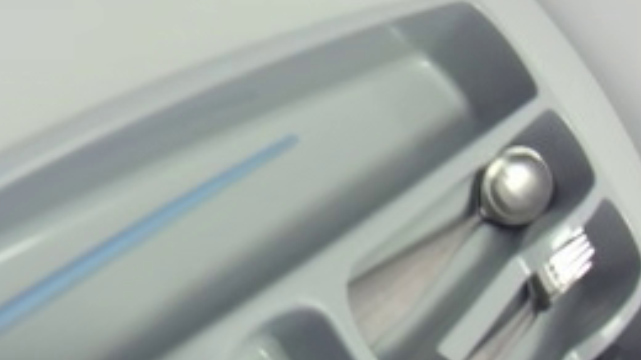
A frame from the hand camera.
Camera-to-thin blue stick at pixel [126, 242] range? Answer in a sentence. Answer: The depth is 20.1 cm.
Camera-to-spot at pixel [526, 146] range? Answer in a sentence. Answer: The depth is 35.1 cm.
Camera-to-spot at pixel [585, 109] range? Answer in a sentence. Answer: The depth is 51.7 cm.
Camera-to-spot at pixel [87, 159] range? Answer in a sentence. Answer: The depth is 18.0 cm.
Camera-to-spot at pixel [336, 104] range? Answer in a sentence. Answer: The depth is 30.6 cm.
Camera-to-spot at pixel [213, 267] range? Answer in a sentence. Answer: The depth is 22.0 cm.
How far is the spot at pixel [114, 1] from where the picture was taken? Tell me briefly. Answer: Roughly 26.4 cm from the viewpoint.
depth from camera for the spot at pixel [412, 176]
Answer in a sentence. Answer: The depth is 31.1 cm.
